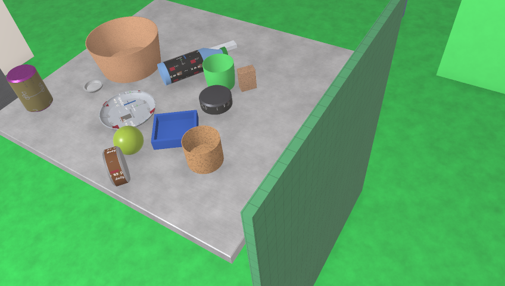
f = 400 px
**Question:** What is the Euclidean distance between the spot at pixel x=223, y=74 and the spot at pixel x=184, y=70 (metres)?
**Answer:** About 0.13 m.

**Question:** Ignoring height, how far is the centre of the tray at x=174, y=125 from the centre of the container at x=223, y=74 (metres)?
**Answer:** About 0.21 m.

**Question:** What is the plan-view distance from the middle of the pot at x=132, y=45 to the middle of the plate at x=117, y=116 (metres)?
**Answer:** About 0.22 m.

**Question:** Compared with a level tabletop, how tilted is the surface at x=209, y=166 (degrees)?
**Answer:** About 90°.

